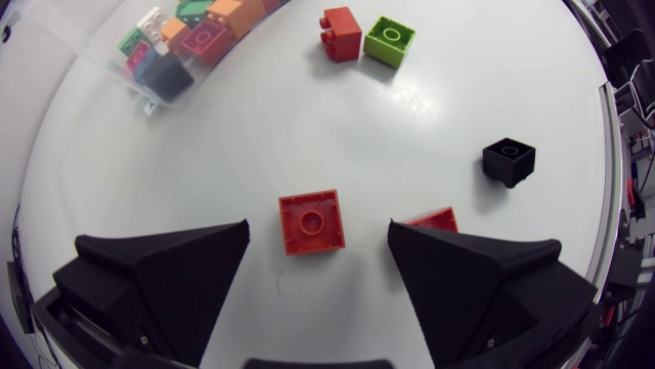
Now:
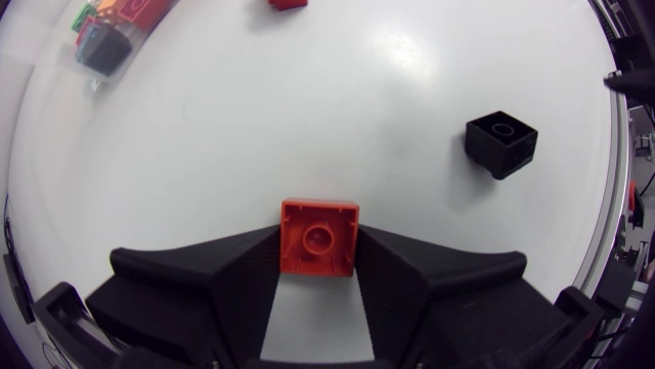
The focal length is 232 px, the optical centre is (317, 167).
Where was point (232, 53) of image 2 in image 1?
[299, 95]
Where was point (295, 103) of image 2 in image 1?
[356, 138]
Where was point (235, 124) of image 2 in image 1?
[307, 154]
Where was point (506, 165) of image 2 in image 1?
[514, 176]
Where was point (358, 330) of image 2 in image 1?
[410, 326]
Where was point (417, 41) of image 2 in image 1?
[441, 88]
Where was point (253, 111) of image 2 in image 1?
[322, 144]
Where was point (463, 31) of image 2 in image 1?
[473, 75]
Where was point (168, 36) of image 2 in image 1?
[231, 73]
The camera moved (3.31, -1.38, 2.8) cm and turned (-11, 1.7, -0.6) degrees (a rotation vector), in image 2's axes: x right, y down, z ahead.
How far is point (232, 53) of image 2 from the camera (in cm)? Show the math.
Same point in image 1: (299, 95)
Lens distortion: too large to triangulate
Estimated depth: about 11.9 cm
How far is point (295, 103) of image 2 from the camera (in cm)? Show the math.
Same point in image 1: (356, 138)
Lens distortion: small
Without the rotation = (356, 138) rotated by (11, -1.7, 0.6) degrees = (351, 92)
Disparity in x = 351 - 295 = 56 px
Pixels from centre = 351 - 317 = 34 px
Depth = (focal length * move right - pixels from centre * move ahead) / disparity = (232 * 3.31 - 34 * 2.8) / 56 = (767.92 - 95.2) / 56 = 672.72 / 56 = 12.0 cm
